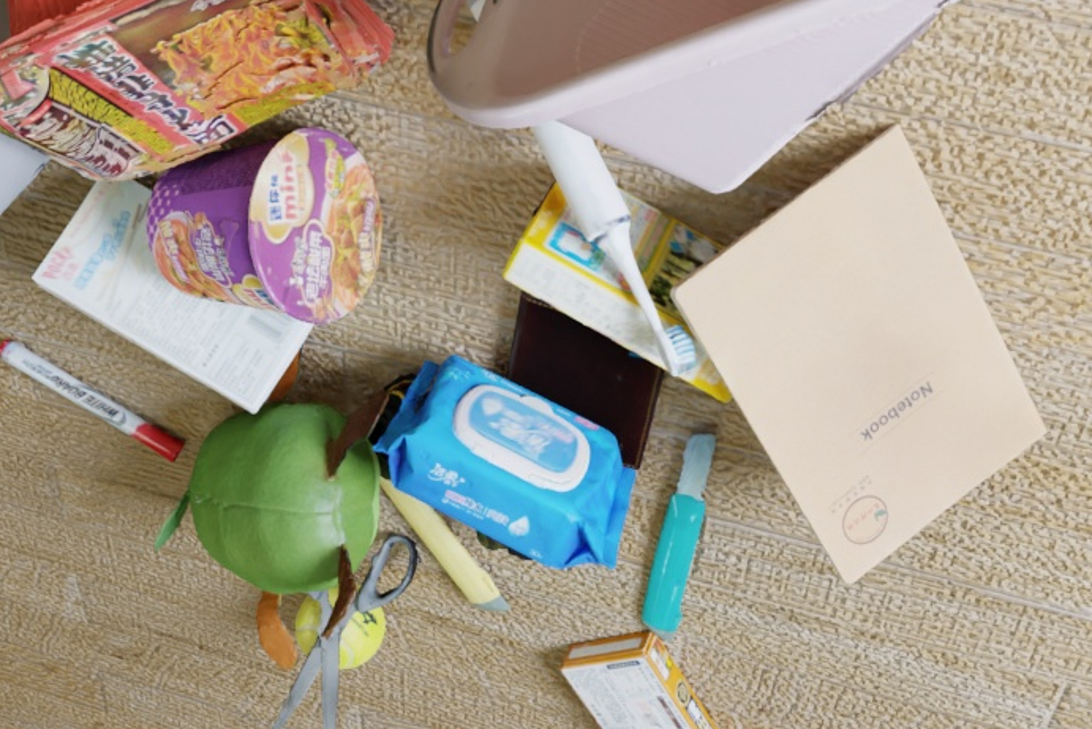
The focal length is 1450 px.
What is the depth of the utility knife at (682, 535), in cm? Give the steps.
Edges: (704, 432), (656, 633)
Real size parallel to the image plane: about 13.6 cm
Apparent size = sqrt((704 - 656)^2 + (633 - 432)^2) = 207 px
Depth = focal length * real size / apparent size = 1450 * 13.6 / 207 = 95.3 cm
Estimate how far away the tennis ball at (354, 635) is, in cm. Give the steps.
Edges: (293, 618), (381, 645)
Real size parallel to the image plane: about 6.8 cm
Apparent size = sqrt((381 - 293)^2 + (645 - 618)^2) = 92 px
Depth = focal length * real size / apparent size = 1450 * 6.8 / 92 = 107.2 cm
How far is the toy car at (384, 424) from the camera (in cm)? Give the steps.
Edges: (426, 363), (497, 550)
Real size parallel to the image plane: about 13.1 cm
Apparent size = sqrt((497 - 426)^2 + (550 - 363)^2) = 200 px
Depth = focal length * real size / apparent size = 1450 * 13.1 / 200 = 95.0 cm
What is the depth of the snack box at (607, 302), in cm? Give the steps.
Edges: (503, 271), (731, 398)
Real size parallel to the image plane: about 14.1 cm
Apparent size = sqrt((731 - 503)^2 + (398 - 271)^2) = 261 px
Depth = focal length * real size / apparent size = 1450 * 14.1 / 261 = 78.3 cm
